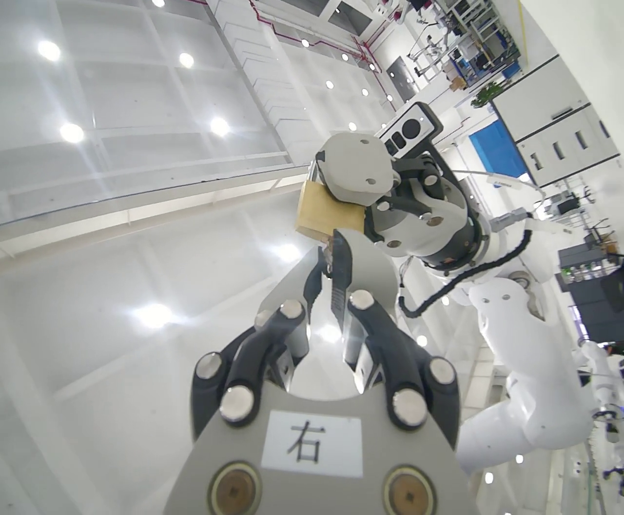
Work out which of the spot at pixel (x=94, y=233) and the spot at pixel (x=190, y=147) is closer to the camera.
The nearer one is the spot at pixel (x=94, y=233).

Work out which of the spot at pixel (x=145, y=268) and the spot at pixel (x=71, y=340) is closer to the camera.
The nearer one is the spot at pixel (x=71, y=340).

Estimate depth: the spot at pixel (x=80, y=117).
215 cm or so.

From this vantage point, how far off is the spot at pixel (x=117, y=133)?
234 cm.

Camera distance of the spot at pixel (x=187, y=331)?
210 cm or so.

